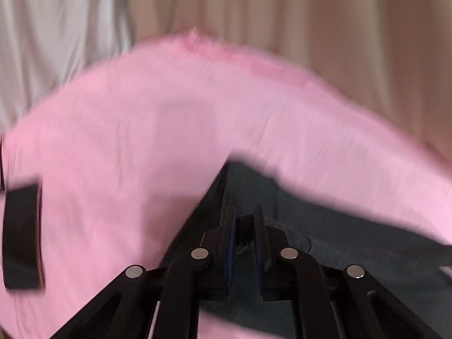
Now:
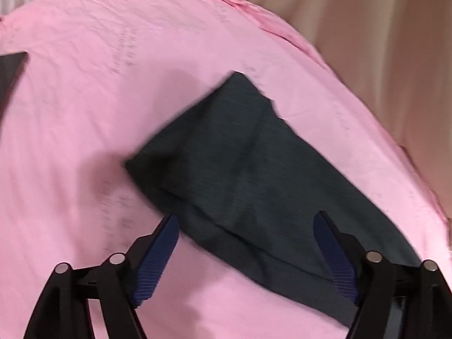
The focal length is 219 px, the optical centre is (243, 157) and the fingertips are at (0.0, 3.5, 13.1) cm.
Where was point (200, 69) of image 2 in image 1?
[200, 153]
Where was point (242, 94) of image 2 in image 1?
[246, 179]
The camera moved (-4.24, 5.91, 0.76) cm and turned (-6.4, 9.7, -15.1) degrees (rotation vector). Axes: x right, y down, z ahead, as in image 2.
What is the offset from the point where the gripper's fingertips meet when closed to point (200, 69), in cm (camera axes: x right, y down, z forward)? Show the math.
Match in image 1: (200, 153)
Lens distortion: too large to triangulate
Estimated depth ~ 27.5 cm
Right of the camera ~ -5.9 cm
Down from the camera ~ -11.9 cm
Offset = (right, down, depth) - fingertips = (-5.9, -11.9, 27.5) - (0.0, 3.5, 13.1) = (-5.9, -15.4, 14.4) cm
Is that point where the fingertips would close? no
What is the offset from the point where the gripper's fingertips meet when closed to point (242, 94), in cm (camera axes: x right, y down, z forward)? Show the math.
Match in image 1: (246, 179)
Lens distortion: small
Corrected for the turn = (246, 179) rotated by (6.4, -9.7, 15.1) degrees = (206, 150)
Disparity in y = 150 - 94 = 56 px
Pixels from centre = 150 - 157 = -7 px
Depth = (focal length * move down - pixels from centre * move ahead) / disparity = (219 * 5.91 - (-7) * 0.76) / 56 = (1294.29 - (-5.32)) / 56 = 1299.61 / 56 = 23.2 cm
Right of the camera = (x - centre x) * depth / focal length = (242 - 243) * 23.2 / 219 = -0.1 cm
Down from the camera = (y - centre y) * depth / focal length = (94 - 157) * 23.2 / 219 = -6.7 cm
Offset = (right, down, depth) - fingertips = (-0.1, -6.7, 23.2) - (0.0, 3.5, 13.1) = (-0.1, -10.2, 10.1) cm
Is that point where the fingertips would close? no
